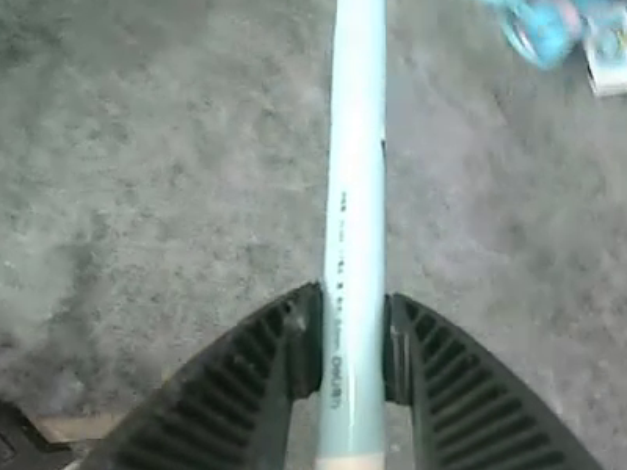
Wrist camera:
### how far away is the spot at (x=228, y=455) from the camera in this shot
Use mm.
94

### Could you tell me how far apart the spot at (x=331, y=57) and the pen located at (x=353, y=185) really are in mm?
111

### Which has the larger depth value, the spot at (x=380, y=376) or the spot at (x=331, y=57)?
spot at (x=331, y=57)

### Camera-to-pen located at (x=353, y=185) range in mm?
142

